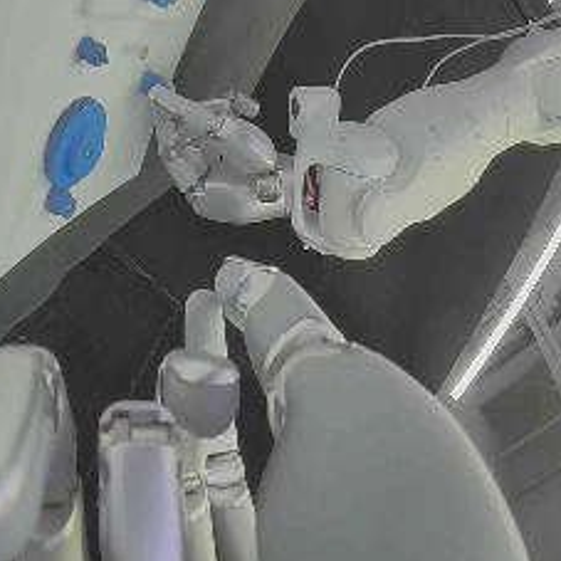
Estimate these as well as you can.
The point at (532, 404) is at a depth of 2289 mm.
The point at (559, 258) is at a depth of 2935 mm.
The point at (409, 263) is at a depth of 1159 mm.
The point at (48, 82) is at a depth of 179 mm.
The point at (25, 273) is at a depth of 262 mm.
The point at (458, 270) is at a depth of 1184 mm.
